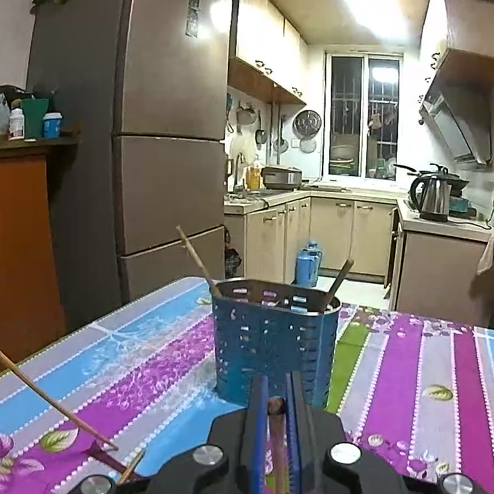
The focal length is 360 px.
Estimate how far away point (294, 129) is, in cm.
335.7
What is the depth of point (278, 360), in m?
0.40
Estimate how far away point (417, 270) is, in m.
1.65
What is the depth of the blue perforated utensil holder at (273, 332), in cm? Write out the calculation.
Actual span ≈ 13.9 cm
Edge pixels: (215, 337), (333, 352)
Span in the image = √((333 - 215)² + (352 - 337)²) = 119 px
Distance from the camera = focal length · actual span / span in the image = 360 · 13.9 / 119 = 42.1 cm
